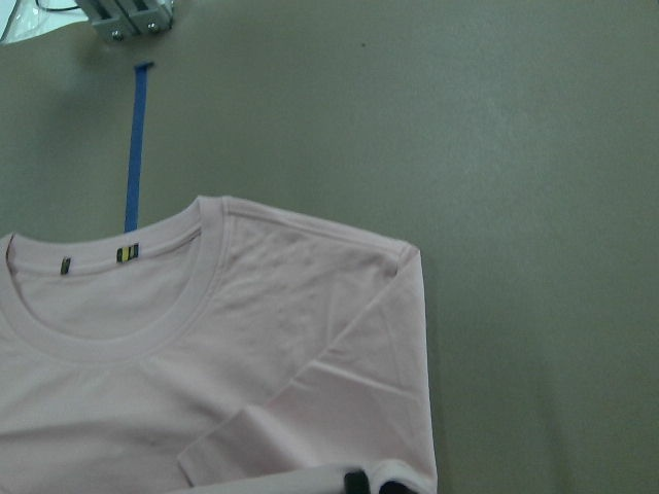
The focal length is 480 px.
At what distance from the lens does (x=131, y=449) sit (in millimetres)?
300

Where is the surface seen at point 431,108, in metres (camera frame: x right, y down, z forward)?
(0.072, -0.098, 0.341)

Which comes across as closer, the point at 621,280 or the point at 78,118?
the point at 621,280

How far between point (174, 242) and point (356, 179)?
0.138 m

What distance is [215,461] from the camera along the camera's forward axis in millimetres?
289

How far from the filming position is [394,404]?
0.279 m

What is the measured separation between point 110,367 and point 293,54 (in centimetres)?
26.9

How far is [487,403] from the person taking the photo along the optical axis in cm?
27.3

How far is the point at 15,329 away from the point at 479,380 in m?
0.320

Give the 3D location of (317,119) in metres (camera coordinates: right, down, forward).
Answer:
(-0.010, -0.094, 0.355)

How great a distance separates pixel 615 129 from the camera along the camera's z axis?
0.313m

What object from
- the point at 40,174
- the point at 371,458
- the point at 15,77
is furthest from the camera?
the point at 15,77

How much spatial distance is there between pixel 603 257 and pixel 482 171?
9.1cm

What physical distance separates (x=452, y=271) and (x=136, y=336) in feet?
0.708

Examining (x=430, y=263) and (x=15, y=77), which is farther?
(x=15, y=77)

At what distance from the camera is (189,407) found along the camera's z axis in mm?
302

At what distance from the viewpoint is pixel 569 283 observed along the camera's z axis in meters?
0.287

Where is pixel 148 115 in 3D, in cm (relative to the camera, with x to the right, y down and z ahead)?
(-14.6, -10.4, 38.3)

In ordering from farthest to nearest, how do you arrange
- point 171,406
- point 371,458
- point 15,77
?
point 15,77
point 171,406
point 371,458

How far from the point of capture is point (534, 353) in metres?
0.278

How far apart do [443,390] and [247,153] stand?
21.4cm

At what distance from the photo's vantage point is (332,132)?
35.0cm
